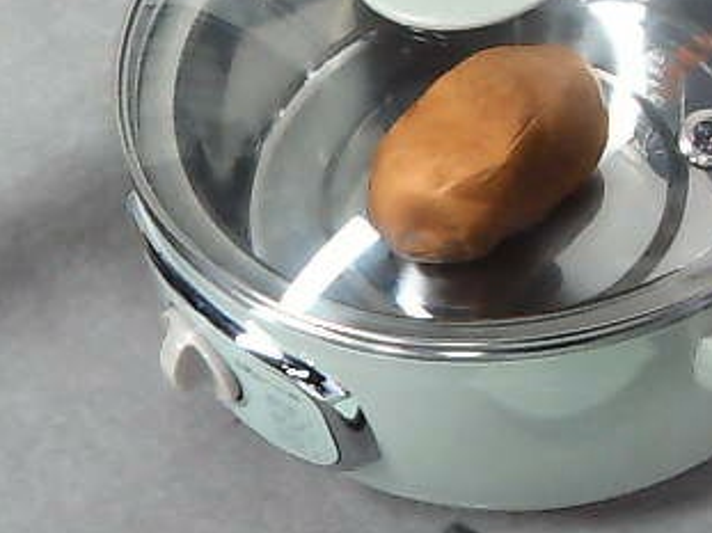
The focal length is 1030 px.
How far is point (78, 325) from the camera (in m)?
0.48
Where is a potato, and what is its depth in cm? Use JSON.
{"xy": [502, 136], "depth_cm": 34.1}
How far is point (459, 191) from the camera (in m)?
0.34
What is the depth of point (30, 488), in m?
0.44
